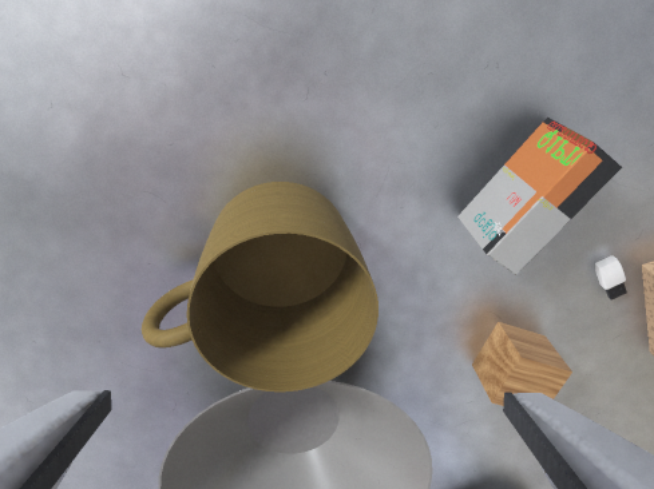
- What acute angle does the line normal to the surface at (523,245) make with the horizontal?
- ~90°
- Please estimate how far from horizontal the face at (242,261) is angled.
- ~0°
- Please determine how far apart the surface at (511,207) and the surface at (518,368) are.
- ~4.6 inches
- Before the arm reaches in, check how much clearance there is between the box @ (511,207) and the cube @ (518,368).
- ~2.9 inches
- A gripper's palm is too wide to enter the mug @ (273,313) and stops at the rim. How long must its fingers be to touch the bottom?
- ~3.0 inches
